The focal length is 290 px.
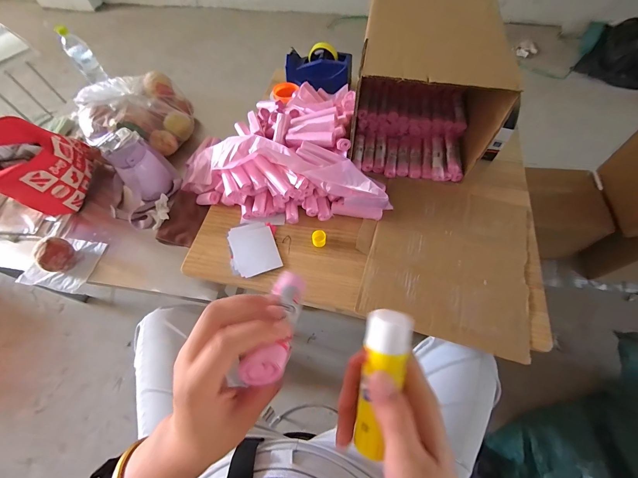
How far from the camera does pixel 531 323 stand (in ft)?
1.837

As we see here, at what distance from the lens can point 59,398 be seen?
105.8 centimetres

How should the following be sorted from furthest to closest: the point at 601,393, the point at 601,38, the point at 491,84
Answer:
1. the point at 601,38
2. the point at 601,393
3. the point at 491,84

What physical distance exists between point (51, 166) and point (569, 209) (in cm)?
167.1

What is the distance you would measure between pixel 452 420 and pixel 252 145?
681 mm

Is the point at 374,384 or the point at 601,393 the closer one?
the point at 374,384

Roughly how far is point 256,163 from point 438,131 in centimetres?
46.9

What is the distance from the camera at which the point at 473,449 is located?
1.524ft

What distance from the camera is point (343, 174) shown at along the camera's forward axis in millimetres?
637

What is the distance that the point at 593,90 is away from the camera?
1534mm

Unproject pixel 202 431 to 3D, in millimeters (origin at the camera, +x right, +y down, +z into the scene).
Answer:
(-82, 135, 202)

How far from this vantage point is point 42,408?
103.1cm

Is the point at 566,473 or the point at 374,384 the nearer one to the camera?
the point at 374,384

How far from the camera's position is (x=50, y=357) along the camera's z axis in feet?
3.655

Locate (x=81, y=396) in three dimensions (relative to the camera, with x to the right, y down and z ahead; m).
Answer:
(-0.884, 0.587, 1.070)

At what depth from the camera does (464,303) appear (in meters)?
0.582

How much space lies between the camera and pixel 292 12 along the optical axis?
2053mm

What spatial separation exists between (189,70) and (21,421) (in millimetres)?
1912

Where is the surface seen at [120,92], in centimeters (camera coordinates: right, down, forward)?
(-56.0, -41.5, 81.2)

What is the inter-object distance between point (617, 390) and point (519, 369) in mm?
231

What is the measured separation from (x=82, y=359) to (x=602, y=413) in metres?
1.750

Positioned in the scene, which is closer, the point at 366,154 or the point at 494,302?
the point at 494,302

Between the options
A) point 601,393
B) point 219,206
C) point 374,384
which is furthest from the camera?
point 601,393
